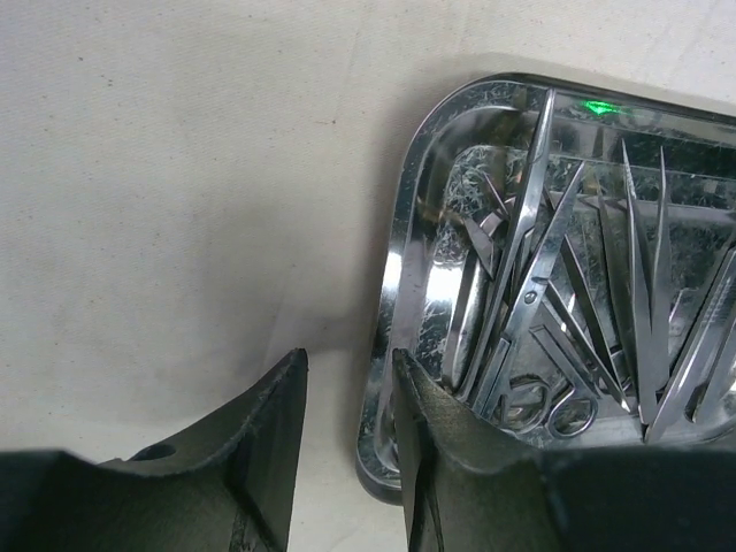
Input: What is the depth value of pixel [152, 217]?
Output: 12 cm
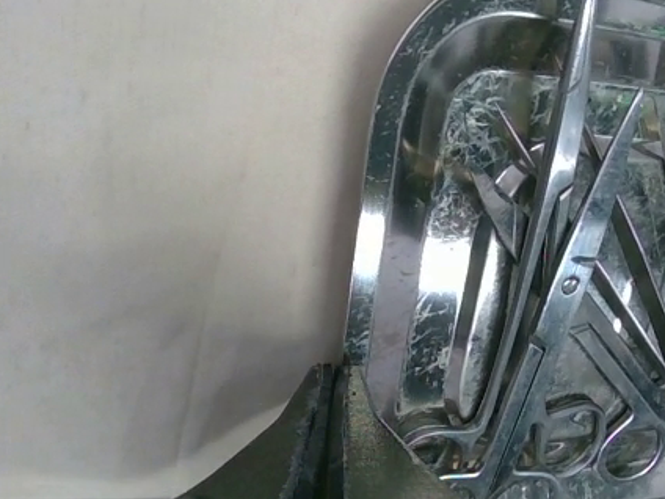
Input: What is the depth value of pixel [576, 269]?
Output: 15 cm
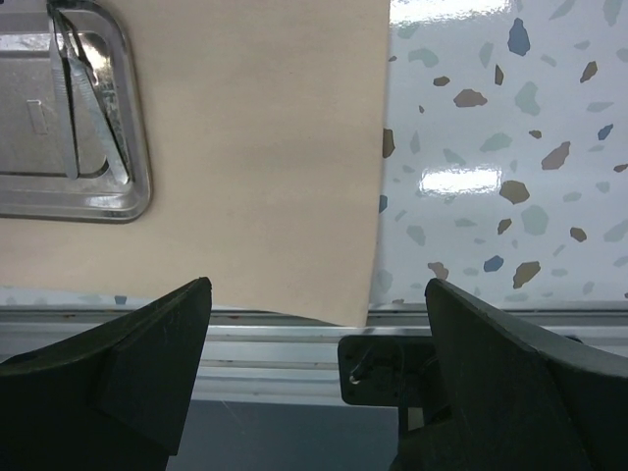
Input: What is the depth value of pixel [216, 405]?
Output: 39 cm
